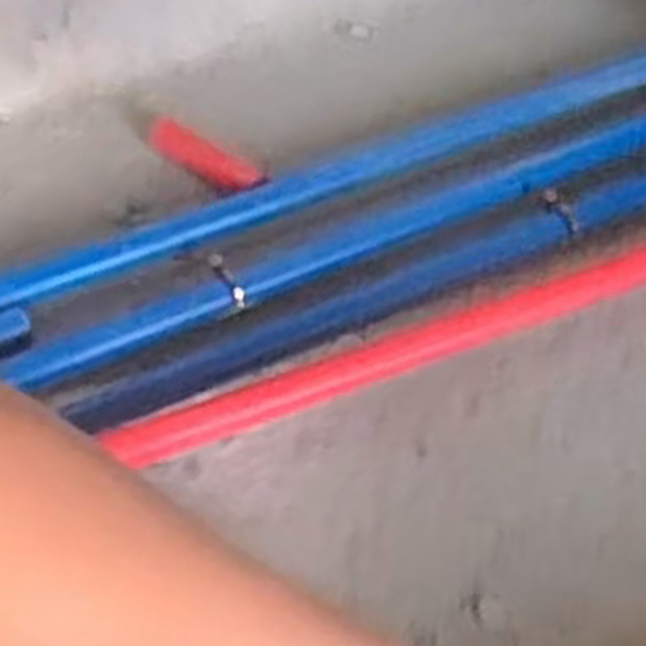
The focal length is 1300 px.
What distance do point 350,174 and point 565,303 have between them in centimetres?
16.6

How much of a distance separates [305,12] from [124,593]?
55.8cm

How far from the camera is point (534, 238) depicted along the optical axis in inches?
27.69

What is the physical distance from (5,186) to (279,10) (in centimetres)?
20.8

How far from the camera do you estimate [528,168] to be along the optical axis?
754 mm

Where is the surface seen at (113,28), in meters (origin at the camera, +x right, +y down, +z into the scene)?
(-0.123, -0.175, 0.812)

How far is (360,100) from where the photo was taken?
0.884 meters

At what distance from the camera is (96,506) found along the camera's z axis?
0.376 meters

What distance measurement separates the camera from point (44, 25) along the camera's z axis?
2.591ft

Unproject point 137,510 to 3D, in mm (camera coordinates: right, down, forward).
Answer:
(-53, 54, 385)

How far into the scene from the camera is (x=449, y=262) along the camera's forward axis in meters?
0.699

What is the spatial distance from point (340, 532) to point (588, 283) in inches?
7.09

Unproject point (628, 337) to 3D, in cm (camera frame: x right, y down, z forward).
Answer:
(16.1, 0.7, 67.4)

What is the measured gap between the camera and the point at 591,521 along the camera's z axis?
0.601 meters

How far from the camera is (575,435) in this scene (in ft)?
2.081

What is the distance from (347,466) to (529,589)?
10.9 centimetres

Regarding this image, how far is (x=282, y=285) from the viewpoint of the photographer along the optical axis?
686 mm
